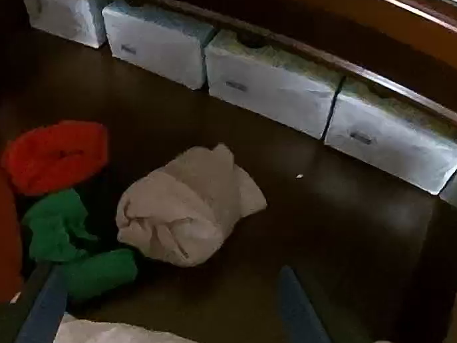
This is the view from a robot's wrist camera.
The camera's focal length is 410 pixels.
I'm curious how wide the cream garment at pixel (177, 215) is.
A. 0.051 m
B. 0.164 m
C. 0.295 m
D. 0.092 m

A.

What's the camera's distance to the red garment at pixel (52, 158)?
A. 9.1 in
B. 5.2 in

A.

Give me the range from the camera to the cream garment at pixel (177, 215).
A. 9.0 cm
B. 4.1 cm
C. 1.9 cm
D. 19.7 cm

D.

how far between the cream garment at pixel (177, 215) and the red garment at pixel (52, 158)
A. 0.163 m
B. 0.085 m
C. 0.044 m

B.

